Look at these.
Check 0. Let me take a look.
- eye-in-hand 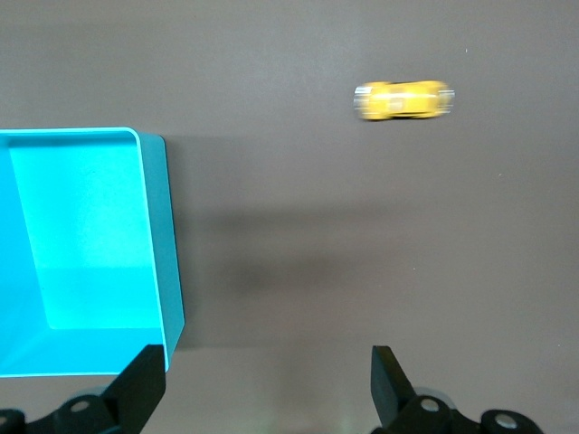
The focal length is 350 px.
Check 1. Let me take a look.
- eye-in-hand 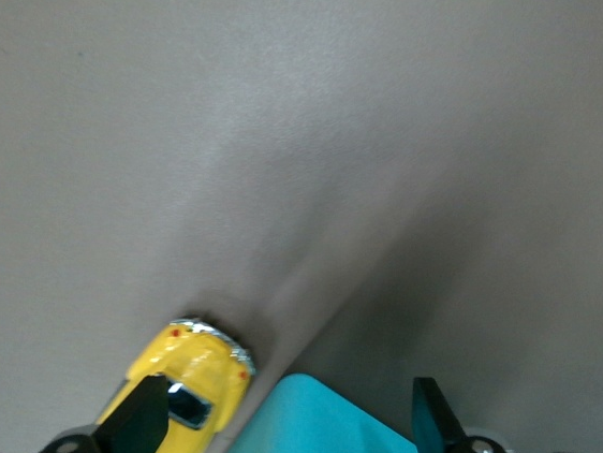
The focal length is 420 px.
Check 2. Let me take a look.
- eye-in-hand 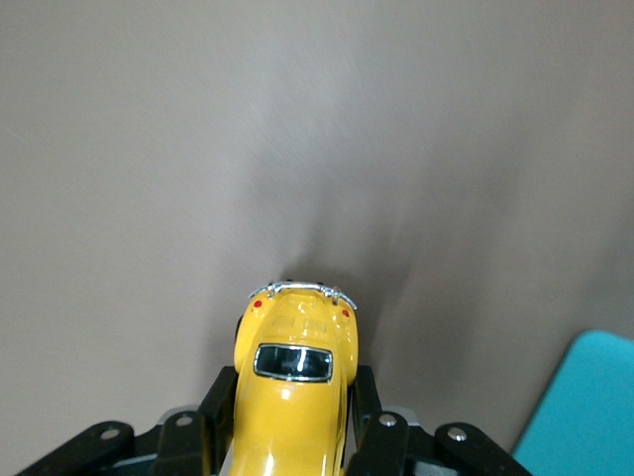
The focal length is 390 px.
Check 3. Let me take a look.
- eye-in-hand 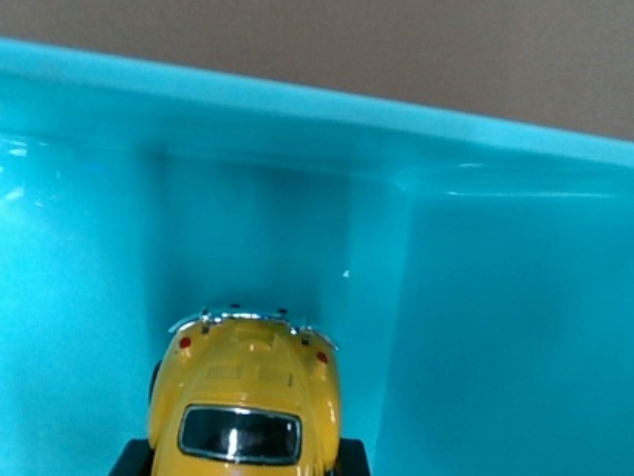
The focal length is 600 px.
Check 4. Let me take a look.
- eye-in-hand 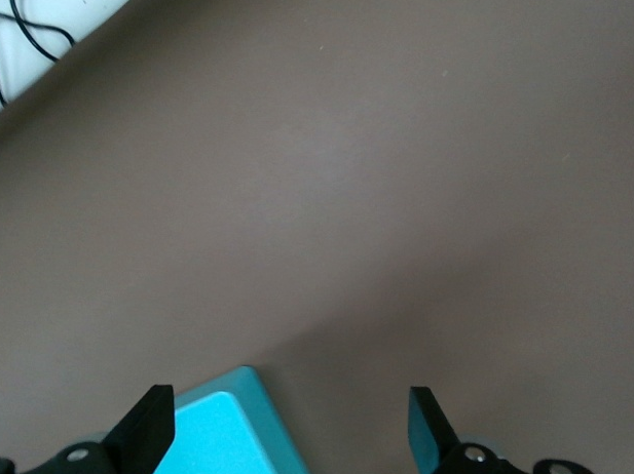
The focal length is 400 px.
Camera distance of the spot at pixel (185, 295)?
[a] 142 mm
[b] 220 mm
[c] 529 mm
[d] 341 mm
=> c
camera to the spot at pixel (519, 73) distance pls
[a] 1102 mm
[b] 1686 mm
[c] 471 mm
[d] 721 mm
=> c
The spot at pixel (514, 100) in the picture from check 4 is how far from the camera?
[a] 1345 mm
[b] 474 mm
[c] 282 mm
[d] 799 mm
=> b
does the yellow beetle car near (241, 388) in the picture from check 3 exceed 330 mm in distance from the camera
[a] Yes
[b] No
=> b
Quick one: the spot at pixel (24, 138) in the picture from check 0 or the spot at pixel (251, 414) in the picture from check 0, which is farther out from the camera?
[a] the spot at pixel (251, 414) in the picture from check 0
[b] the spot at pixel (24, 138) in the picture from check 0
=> a
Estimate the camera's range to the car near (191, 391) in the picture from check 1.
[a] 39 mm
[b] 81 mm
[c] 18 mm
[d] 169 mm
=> d
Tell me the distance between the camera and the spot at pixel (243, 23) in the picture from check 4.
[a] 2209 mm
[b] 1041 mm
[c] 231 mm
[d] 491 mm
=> d
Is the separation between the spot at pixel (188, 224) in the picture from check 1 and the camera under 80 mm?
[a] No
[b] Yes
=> a
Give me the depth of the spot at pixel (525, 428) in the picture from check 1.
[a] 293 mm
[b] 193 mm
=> b
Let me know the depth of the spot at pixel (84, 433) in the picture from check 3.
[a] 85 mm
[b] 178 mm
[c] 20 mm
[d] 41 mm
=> b
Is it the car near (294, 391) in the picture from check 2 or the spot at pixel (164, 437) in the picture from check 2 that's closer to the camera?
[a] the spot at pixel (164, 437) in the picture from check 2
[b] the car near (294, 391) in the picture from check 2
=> a
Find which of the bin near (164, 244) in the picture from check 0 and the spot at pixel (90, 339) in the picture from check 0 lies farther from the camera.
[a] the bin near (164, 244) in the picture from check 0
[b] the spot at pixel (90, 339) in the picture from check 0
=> b
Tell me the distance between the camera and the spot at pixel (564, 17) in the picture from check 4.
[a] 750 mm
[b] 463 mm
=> b
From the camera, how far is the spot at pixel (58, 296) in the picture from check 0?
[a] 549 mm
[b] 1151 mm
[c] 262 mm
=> a
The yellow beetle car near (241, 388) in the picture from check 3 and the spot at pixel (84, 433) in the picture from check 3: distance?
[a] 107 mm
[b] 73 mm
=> b
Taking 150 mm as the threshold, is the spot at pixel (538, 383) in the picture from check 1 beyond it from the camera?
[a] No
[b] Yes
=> b
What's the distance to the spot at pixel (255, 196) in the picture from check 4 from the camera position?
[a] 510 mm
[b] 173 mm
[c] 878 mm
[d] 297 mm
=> a
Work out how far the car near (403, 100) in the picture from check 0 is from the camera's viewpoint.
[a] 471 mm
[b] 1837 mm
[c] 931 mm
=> a
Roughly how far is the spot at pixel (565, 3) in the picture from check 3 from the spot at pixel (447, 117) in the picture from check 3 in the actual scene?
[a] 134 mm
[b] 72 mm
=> a
